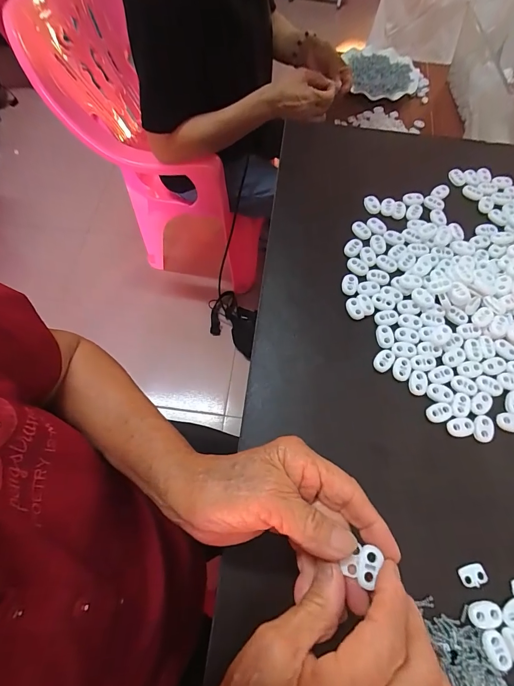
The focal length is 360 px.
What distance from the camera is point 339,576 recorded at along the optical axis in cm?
20.6

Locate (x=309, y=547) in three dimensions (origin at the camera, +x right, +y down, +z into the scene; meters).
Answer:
(0.029, 0.115, 0.202)

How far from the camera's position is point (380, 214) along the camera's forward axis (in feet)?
1.31

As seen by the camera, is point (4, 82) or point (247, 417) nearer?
point (247, 417)

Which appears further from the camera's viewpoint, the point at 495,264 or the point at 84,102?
the point at 84,102

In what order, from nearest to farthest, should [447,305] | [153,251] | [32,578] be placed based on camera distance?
[32,578] → [447,305] → [153,251]

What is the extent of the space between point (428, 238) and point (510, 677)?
359mm

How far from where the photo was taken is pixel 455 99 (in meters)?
0.82

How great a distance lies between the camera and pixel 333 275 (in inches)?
14.44

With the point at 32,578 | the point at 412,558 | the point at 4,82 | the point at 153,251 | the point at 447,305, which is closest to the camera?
the point at 32,578

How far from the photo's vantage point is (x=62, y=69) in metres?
0.79

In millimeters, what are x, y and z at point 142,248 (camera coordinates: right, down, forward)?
(-399, -331, 1261)

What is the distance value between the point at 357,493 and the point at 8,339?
0.836 ft

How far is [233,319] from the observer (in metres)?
1.16

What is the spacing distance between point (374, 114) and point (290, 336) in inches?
27.88

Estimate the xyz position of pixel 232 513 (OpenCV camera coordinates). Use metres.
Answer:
(-0.014, 0.096, 0.204)

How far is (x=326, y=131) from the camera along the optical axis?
439mm

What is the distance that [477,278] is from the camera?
0.35 meters

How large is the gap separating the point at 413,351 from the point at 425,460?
0.309 feet

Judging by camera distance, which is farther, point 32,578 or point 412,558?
point 412,558

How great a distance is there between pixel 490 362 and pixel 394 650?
25.4 centimetres

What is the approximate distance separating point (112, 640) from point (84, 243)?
53.90 inches

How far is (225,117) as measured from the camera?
69.0cm
